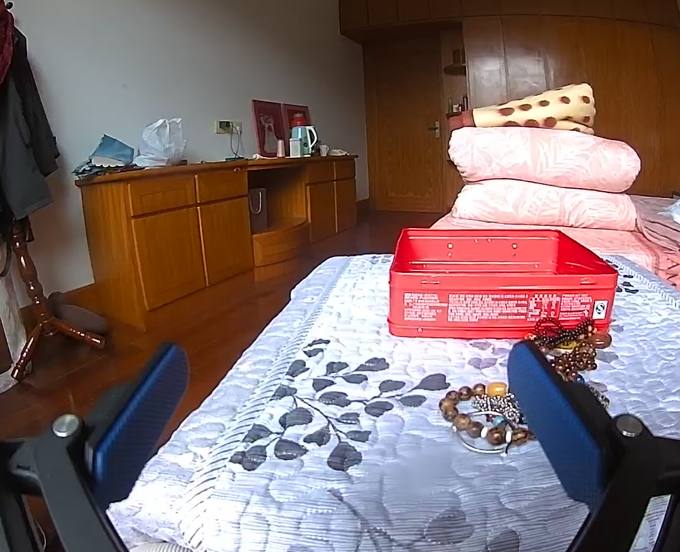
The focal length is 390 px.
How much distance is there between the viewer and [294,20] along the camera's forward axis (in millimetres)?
2876

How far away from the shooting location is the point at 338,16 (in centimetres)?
350.8

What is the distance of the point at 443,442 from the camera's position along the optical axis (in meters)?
0.23

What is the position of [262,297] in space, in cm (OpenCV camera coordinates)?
(-39.3, 11.3, 194.5)

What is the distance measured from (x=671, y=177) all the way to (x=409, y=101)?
2.93m

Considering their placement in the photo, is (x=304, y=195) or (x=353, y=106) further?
(x=353, y=106)

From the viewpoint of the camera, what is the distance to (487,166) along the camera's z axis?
1128mm

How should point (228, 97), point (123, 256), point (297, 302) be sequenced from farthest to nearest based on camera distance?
point (228, 97) → point (123, 256) → point (297, 302)

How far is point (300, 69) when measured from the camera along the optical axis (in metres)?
3.08

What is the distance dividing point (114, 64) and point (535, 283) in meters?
2.15

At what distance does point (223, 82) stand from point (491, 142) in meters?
1.97

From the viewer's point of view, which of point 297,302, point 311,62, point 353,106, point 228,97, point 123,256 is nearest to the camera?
point 297,302

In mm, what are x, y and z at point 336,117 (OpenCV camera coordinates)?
(-43, -1598, 3692)

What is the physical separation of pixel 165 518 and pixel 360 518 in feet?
0.35

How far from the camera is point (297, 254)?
2.45 metres

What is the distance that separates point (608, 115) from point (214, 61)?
335.3 cm

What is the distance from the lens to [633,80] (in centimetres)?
243.3

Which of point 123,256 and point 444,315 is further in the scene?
point 123,256

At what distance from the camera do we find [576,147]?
0.98 metres

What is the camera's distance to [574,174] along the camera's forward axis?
1.00 m

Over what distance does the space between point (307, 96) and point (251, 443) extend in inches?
136.11

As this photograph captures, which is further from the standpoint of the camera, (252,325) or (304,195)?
(304,195)

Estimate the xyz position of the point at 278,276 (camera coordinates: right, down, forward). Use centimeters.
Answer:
(-35.4, 0.4, 223.0)
